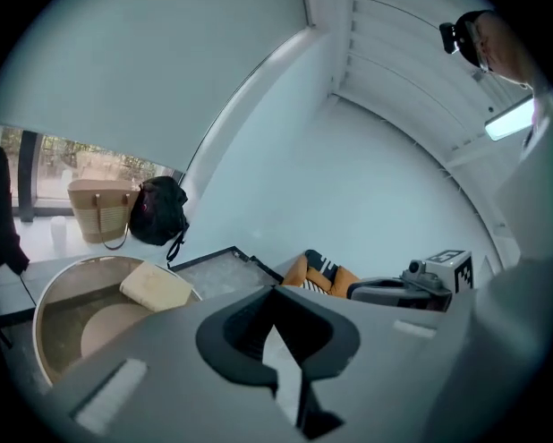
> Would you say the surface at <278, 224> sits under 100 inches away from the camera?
Yes.
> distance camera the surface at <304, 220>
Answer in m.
1.655 metres.
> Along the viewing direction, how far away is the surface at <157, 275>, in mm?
385 millimetres.
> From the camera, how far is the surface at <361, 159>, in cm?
144.1 centimetres.
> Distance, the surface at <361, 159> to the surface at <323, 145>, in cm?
50.5 centimetres.
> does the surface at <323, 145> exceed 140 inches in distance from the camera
No.
